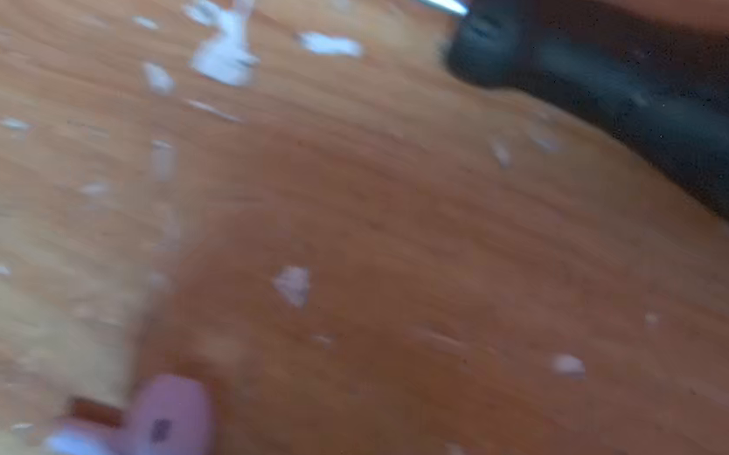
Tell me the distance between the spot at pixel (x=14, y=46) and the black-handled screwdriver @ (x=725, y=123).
12.6 cm
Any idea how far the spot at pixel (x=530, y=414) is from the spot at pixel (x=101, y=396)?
8.2 cm
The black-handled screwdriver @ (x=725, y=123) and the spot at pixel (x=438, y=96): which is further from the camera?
the spot at pixel (x=438, y=96)
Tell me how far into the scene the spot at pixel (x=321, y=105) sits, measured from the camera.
11.0 cm
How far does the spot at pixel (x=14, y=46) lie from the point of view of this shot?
11.0 cm
